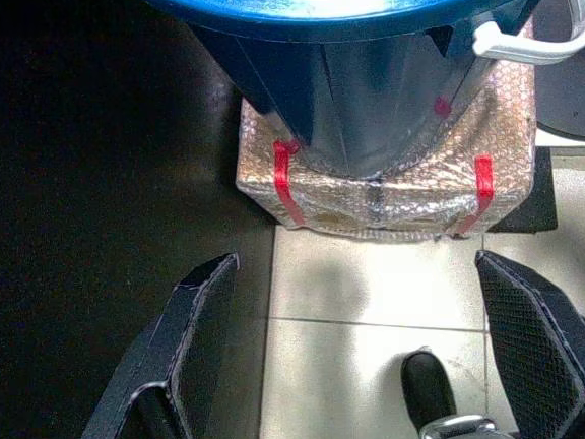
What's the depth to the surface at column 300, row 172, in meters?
0.473 m.
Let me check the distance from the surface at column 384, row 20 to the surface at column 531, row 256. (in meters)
0.624 m.
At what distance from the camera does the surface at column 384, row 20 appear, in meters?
0.154 m.
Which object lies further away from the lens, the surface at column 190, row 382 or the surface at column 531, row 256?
The surface at column 531, row 256.
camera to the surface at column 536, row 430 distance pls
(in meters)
0.078 m.
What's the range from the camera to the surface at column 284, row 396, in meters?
0.678 m.
